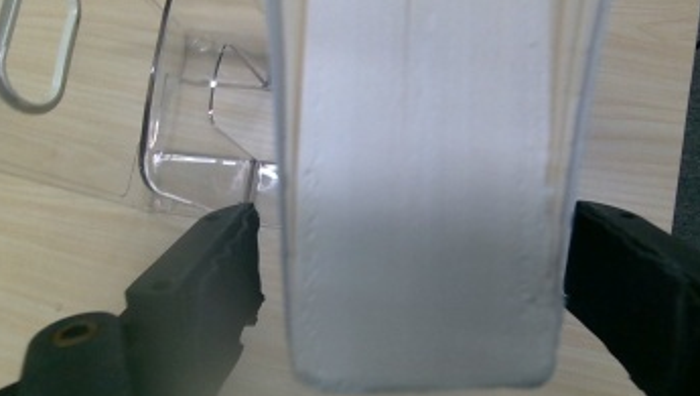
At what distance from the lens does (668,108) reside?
10.97 inches

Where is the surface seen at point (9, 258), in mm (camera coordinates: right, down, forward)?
(-252, 45, 339)

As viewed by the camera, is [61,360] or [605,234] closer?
[61,360]

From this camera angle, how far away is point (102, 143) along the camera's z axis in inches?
13.50

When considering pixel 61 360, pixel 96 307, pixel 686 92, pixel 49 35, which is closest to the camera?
pixel 61 360

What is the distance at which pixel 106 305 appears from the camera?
1.047 feet

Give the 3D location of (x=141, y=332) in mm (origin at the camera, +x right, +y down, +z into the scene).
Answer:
(-31, 20, 68)

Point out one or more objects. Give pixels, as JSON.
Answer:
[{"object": "page block", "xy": [423, 163]}]

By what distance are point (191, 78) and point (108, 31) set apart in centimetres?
8.7

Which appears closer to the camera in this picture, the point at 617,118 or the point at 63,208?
the point at 617,118

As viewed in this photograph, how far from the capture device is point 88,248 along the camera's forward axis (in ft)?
1.082

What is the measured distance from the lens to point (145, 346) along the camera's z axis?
68 mm

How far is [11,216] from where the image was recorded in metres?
0.345

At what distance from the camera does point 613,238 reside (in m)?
0.079

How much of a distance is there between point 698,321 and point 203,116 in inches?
12.71

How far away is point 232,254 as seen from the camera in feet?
0.279

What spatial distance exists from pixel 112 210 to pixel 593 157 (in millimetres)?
339
